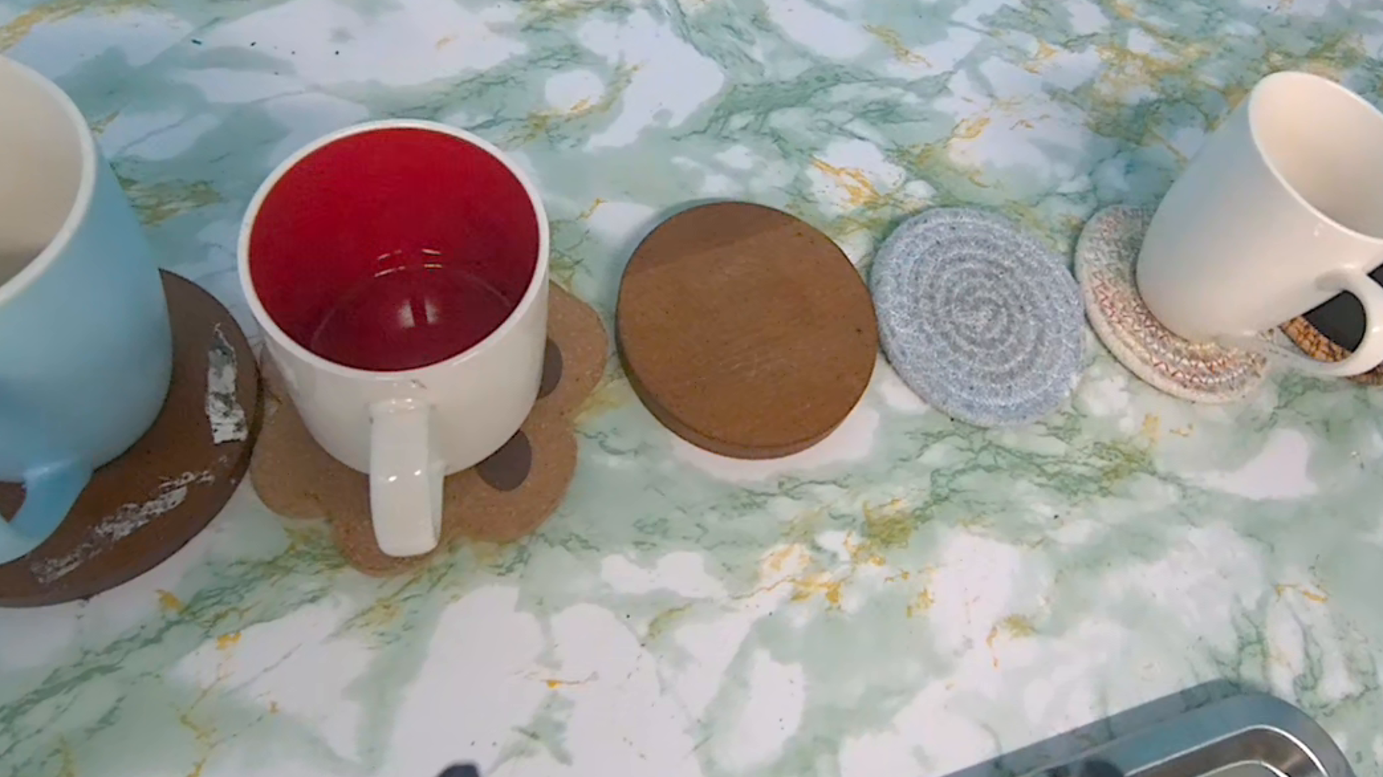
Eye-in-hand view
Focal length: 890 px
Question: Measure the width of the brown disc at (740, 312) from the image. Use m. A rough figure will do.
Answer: 0.11 meters

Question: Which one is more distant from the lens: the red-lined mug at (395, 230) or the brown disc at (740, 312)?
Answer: the brown disc

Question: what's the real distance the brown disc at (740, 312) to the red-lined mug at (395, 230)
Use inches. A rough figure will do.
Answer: 5 inches

